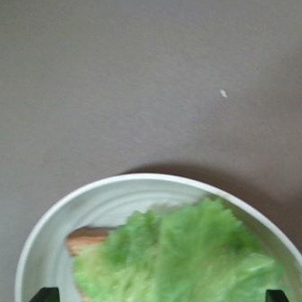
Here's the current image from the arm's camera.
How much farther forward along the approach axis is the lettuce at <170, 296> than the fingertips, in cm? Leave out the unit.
1.9
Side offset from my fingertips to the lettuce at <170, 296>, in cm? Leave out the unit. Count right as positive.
+0.1
